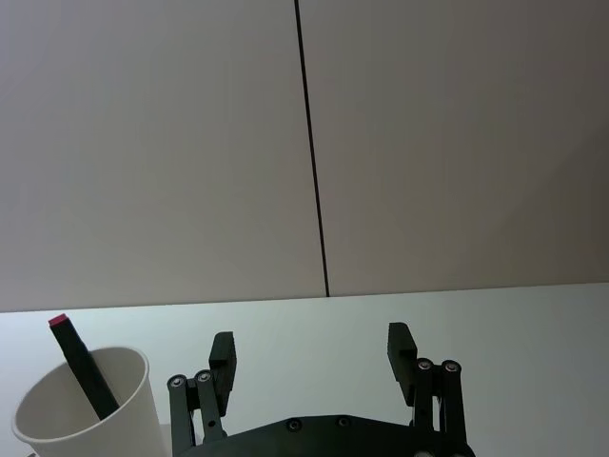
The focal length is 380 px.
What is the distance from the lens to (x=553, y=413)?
0.338 metres

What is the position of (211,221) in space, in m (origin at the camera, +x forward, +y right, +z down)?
(0.502, -0.121, -0.010)

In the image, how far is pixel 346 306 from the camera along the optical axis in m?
0.512

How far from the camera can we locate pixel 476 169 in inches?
17.29

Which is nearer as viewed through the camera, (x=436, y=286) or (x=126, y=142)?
(x=126, y=142)

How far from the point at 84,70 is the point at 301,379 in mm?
431

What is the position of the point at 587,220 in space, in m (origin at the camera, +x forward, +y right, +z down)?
(0.449, 0.345, -0.010)

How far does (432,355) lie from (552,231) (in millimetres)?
220

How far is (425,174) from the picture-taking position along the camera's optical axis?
1.472ft

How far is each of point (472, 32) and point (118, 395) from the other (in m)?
0.481

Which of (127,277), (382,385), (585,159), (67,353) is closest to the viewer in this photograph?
(67,353)

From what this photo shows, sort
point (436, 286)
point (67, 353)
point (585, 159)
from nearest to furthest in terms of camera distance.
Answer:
point (67, 353) → point (585, 159) → point (436, 286)

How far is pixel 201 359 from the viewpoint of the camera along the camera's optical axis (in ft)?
1.478

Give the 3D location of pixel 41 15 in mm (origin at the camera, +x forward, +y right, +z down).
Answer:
(410, -288, -235)

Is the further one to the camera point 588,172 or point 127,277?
point 127,277

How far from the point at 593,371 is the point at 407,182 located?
0.271 m

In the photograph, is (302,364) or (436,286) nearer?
(302,364)

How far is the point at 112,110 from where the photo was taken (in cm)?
44.9

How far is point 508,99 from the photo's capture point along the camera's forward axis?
0.401 meters

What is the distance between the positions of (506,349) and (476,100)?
27.6cm

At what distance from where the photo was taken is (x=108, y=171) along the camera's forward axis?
1.582ft

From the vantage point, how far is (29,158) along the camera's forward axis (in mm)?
482

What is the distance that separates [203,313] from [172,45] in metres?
0.346
